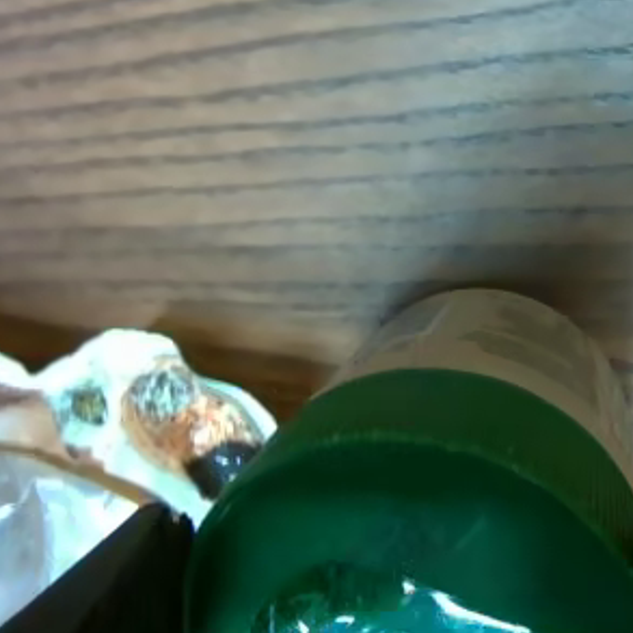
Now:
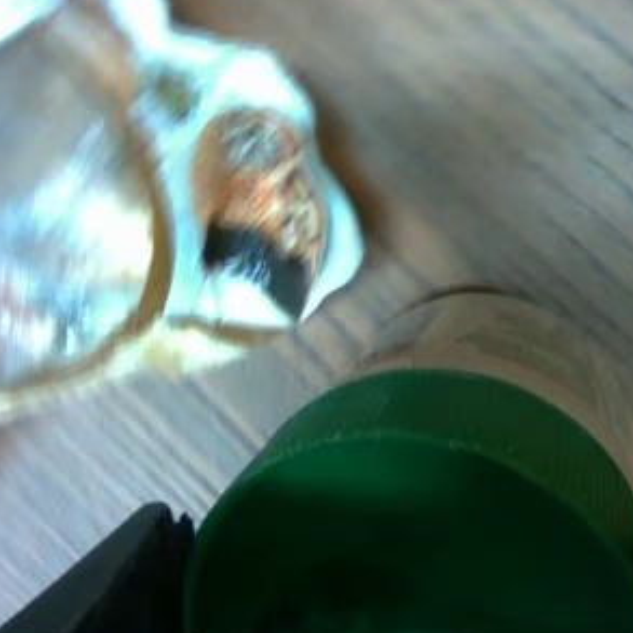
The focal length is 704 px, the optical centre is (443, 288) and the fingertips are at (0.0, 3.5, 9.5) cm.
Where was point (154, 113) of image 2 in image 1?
[79, 433]
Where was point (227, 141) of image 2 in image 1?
[147, 405]
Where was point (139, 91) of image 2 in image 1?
[62, 425]
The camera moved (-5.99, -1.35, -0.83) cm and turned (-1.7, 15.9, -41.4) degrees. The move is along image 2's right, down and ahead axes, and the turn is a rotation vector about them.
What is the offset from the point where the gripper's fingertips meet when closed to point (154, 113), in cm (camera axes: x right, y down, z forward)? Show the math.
Same point in image 1: (79, 433)
Lens distortion: small
Corrected for the turn = (79, 433) rotated by (1.7, -15.9, 41.4) degrees = (-202, 26)
Shift in x = -202 - 154 = -356 px
Pixels from centre = -202 - 443 = -645 px
Depth = (focal length · move right - pixels from centre · move ahead) / shift = (704 · (-5.99) - (-645) · (-0.83)) / (-356) = (-4216.96 - 535.35) / (-356) = -4752.31 / (-356) = 13.3 cm
Right of the camera = (x - centre x) · depth / focal length = (154 - 443) · 13.3 / 704 = -5.5 cm
Down from the camera = (y - centre y) · depth / focal length = (113 - 288) · 13.3 / 704 = -3.3 cm
From the fingertips = (right, down, depth) - fingertips = (-5.5, -3.3, 13.3) - (0.0, 3.5, 9.5) = (-5.5, -6.8, 3.8) cm
Between the fingers? no
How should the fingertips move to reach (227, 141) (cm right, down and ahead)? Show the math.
Same point in image 1: (147, 405)
Lens distortion: small
Corrected for the turn = (147, 405) rotated by (1.7, -15.9, 41.4) degrees = (-101, 62)
Shift in x = -101 - 227 = -328 px
Pixels from centre = -101 - 443 = -544 px
Depth = (focal length · move right - pixels from centre · move ahead) / shift = (704 · (-5.99) - (-544) · (-0.83)) / (-328) = (-4216.96 - 451.52) / (-328) = -4668.48 / (-328) = 14.2 cm
Right of the camera = (x - centre x) · depth / focal length = (227 - 443) · 14.2 / 704 = -4.4 cm
Down from the camera = (y - centre y) · depth / focal length = (141 - 288) · 14.2 / 704 = -3.0 cm
From the fingertips = (right, down, depth) - fingertips = (-4.4, -3.0, 14.2) - (0.0, 3.5, 9.5) = (-4.4, -6.5, 4.7) cm
Between the fingers? no
